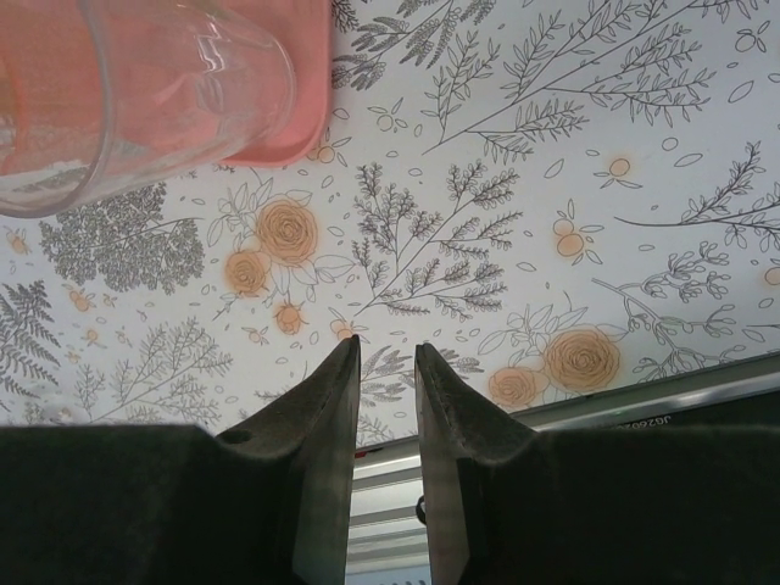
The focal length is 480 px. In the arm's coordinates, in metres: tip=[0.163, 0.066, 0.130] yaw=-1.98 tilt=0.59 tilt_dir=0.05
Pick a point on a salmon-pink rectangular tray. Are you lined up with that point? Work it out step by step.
Salmon-pink rectangular tray: pixel (299, 23)
Where the gripper would land: (453, 252)
Gap right in the image ~ -0.080 m
Gap up in the image ~ 0.112 m
Image right, in the arm's axes = (cos(yaw), sin(yaw)) = (cos(-1.98), sin(-1.98)) = (-0.398, -0.917)
Image up, in the arm's axes = (-sin(yaw), cos(yaw)) = (0.917, -0.398)
Move = gap right * image right + gap up * image up = -0.080 * (-0.398, -0.917) + 0.112 * (0.917, -0.398) = (0.135, 0.029) m
Target = tip + move = (0.163, 0.066) + (0.135, 0.029) = (0.298, 0.095) m
Length of the move = sqrt(0.135**2 + 0.029**2) = 0.138 m
Lined up (within 0.02 m)? 0.138 >= 0.02, so no
